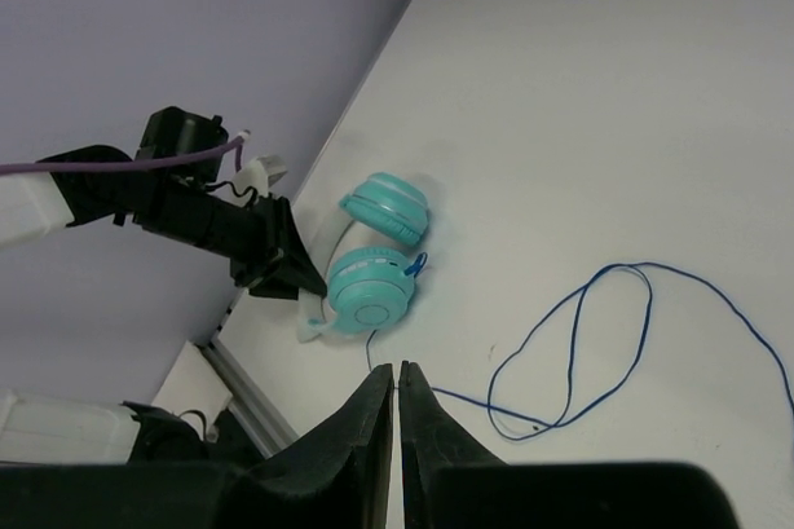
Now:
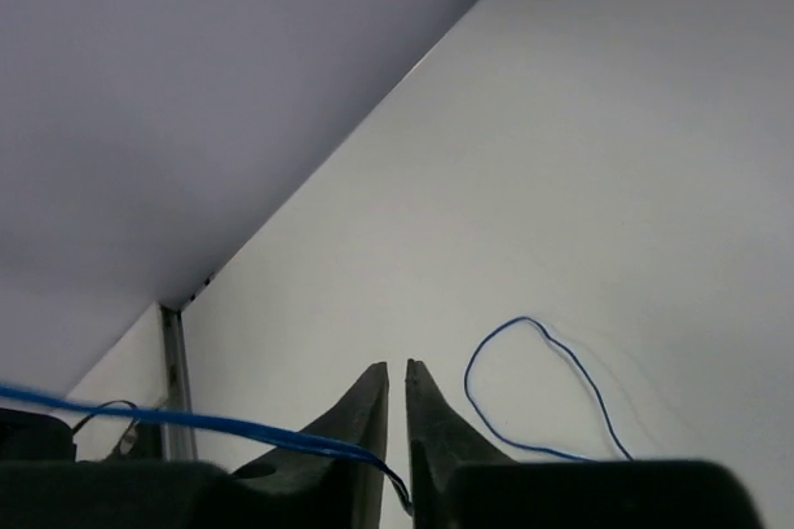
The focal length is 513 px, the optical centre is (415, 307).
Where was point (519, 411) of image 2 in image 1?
[517, 260]
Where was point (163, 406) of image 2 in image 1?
[231, 407]
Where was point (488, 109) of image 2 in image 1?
[425, 104]
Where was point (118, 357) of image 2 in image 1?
[167, 395]
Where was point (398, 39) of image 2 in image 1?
[335, 83]
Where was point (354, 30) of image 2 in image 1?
[302, 83]
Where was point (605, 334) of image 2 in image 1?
[553, 195]
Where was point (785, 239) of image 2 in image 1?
[632, 107]
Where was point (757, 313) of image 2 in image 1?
[630, 148]
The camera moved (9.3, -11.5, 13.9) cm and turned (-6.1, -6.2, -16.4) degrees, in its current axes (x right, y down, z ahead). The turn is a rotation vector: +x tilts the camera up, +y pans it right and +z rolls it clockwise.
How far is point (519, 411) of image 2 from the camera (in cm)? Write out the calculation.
In image 1: (517, 260)
Lens distortion: small
With the camera's turn undone = (517, 260) rotated by (6.1, 6.2, 16.4) degrees = (595, 243)
Shift in y = 243 - 411 = -168 px
Pixels from centre = 243 - 307 = -64 px
Depth = (focal length × move down - pixels from centre × move ahead) / shift = (513 × (-11.5) - (-64) × 13.9) / (-168) = (-5899.5 - (-889.6)) / (-168) = -5009.9 / (-168) = 29.8 cm
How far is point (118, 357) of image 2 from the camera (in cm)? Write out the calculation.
In image 1: (167, 395)
Lens distortion: small
With the camera's turn undone = (167, 395) rotated by (6.1, 6.2, 16.4) degrees = (227, 276)
Shift in x = 227 - 118 = 109 px
Pixels from centre = 227 - 415 = -188 px
Depth = (focal length × move right - pixels from centre × move ahead) / shift = (513 × 9.3 - (-188) × 13.9) / 109 = (4770.9 - (-2613.2)) / 109 = 7384.1 / 109 = 67.7 cm
